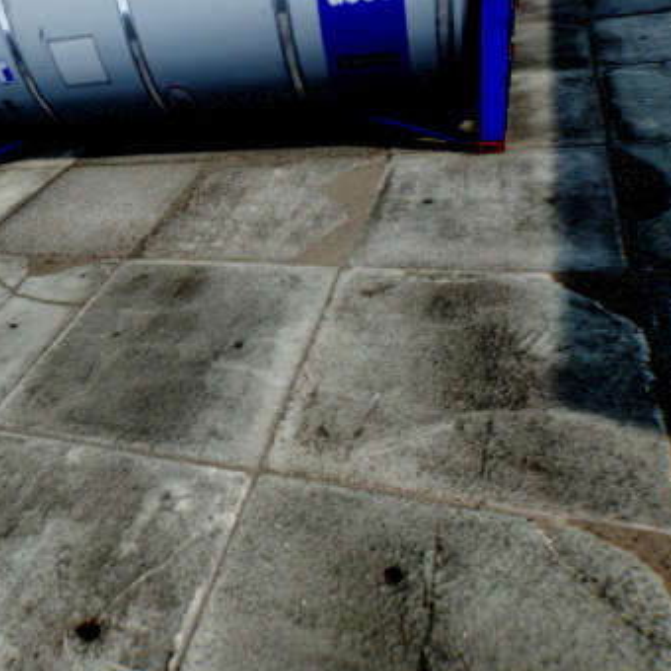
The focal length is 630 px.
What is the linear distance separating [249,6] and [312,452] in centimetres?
428

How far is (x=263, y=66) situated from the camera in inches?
236

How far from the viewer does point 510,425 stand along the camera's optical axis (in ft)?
11.5

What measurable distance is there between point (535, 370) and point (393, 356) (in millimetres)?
798

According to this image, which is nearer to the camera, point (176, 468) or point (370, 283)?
point (176, 468)

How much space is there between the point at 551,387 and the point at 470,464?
0.71 meters

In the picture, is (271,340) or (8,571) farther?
(271,340)

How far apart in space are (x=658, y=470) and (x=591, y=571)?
26.0 inches

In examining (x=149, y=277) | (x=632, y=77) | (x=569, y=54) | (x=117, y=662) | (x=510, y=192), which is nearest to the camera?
(x=117, y=662)

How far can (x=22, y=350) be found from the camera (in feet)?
14.7

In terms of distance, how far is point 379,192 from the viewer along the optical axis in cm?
571

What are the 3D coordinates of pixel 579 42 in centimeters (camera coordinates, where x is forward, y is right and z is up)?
(810, 294, 363)

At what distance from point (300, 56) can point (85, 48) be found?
2343 millimetres

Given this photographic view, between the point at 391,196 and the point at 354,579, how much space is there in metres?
3.59

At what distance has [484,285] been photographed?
447 centimetres

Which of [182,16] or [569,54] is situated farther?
[569,54]

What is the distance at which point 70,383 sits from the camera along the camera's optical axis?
412cm

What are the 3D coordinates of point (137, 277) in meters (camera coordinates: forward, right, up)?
(5.09, -1.67, 0.49)

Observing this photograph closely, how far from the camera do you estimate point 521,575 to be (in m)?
2.87

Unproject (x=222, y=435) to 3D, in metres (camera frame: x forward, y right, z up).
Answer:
(3.63, -0.67, -0.57)

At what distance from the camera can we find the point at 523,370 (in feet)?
12.5

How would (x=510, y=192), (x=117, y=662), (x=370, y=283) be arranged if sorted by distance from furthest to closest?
(x=510, y=192)
(x=370, y=283)
(x=117, y=662)

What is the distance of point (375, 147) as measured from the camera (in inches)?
256
